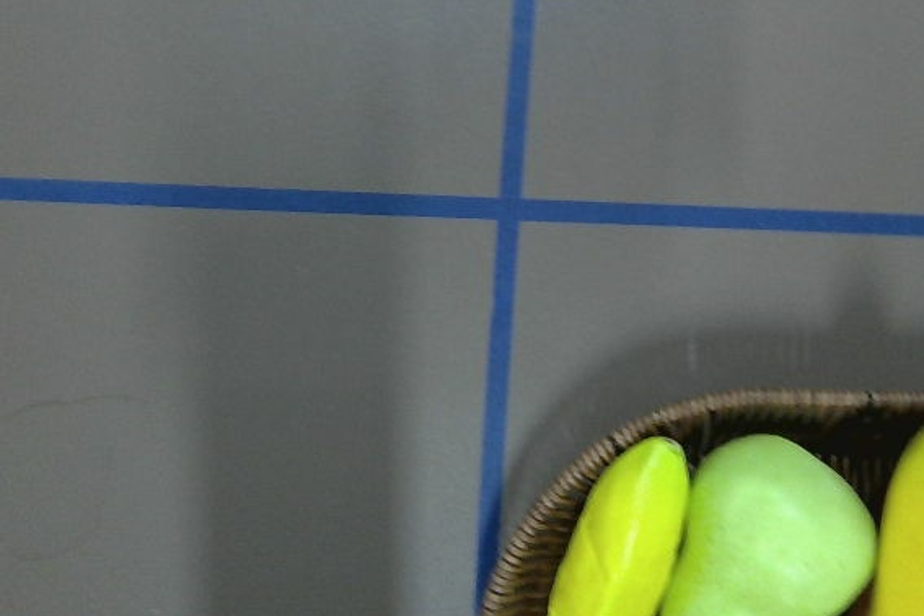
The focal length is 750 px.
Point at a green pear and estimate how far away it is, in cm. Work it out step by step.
Pixel: (779, 535)
Endpoints: (686, 528), (874, 528)
Size in the image = 874 − 686 = 188 px
Physical size ≈ 6.6 cm
Depth = focal length × physical size / size in the image = 750 × 6.6 / 188 = 26.3 cm
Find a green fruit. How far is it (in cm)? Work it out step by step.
Pixel: (613, 574)
Endpoints: (578, 520), (674, 556)
Size in the image = √((674 − 578)² + (556 − 520)²) = 103 px
Physical size ≈ 3.8 cm
Depth = focal length × physical size / size in the image = 750 × 3.8 / 103 = 27.7 cm
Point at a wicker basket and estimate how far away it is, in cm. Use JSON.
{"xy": [856, 429], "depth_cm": 31.3}
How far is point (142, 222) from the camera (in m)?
0.34
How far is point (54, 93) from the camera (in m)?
0.33
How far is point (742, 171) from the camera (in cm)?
34.3
